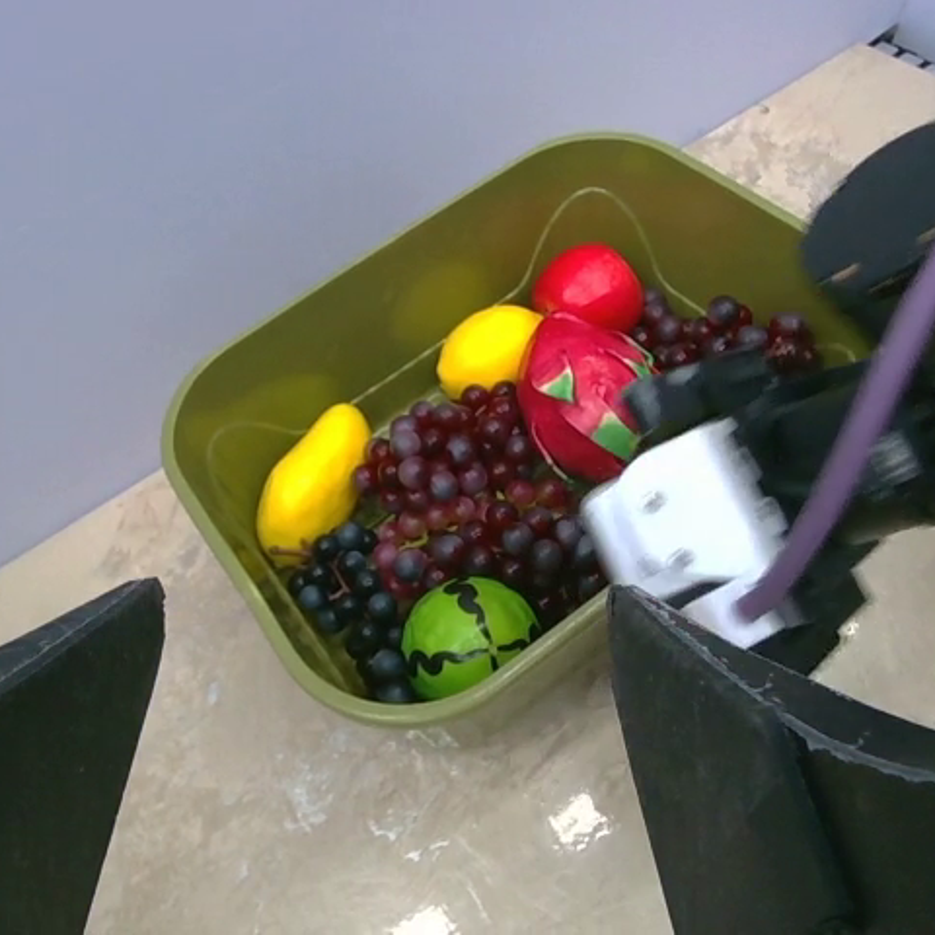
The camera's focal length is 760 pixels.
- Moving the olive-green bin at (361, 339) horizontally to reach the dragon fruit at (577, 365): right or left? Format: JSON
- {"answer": "right"}
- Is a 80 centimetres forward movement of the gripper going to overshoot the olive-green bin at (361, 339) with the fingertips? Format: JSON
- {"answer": true}
